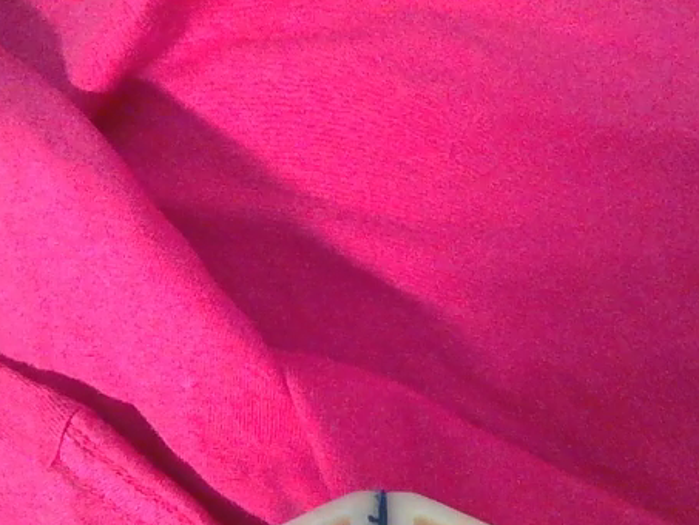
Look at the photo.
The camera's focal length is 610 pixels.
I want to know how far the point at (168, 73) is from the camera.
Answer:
~14.3 centimetres
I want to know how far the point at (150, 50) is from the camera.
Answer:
~14.1 centimetres
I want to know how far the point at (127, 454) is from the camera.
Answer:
~11.8 centimetres
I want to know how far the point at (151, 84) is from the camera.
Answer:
~14.5 centimetres
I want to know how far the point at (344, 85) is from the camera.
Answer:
~13.4 centimetres
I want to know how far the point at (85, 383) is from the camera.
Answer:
~12.5 centimetres
